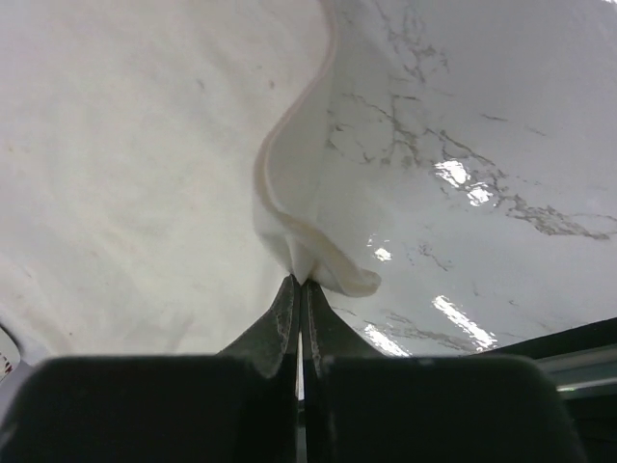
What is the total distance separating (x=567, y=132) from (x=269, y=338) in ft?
0.366

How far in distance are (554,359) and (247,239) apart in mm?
173

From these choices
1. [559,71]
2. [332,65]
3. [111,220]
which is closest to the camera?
[559,71]

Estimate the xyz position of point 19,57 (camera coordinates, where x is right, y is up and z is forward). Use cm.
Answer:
(-14.9, 9.1, 19.3)

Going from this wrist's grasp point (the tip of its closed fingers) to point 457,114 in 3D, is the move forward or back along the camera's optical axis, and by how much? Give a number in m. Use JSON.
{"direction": "back", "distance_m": 0.021}

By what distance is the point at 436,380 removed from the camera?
32 mm

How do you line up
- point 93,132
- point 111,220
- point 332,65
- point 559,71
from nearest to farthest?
1. point 559,71
2. point 332,65
3. point 93,132
4. point 111,220

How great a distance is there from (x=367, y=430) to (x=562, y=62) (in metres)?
0.122

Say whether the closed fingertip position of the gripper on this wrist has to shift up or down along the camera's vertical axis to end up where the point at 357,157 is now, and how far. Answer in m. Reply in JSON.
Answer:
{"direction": "up", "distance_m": 0.051}

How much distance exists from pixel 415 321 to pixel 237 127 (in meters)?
0.137

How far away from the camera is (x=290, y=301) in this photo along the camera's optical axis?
0.370ft

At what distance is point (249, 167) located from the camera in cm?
18.0

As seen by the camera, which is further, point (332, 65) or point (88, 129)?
point (88, 129)

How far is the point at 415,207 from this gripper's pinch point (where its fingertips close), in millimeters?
58

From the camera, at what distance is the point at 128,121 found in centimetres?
19.2

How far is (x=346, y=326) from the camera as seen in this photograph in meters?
0.094

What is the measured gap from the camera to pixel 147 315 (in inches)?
13.72

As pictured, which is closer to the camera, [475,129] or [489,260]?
[475,129]

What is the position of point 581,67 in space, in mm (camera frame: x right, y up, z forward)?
(78, 47, 106)

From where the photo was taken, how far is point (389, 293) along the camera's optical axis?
20.0 cm

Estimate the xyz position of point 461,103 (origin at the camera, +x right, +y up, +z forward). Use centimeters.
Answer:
(5.2, 4.3, 12.5)

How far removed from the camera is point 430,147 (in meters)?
0.139

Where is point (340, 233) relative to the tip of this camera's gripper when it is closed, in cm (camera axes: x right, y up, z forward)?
(1.9, 2.0, 3.6)

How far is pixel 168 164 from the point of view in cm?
20.2

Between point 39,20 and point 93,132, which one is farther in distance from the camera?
point 93,132

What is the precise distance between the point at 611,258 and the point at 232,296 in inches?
8.34

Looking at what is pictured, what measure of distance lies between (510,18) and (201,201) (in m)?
0.163
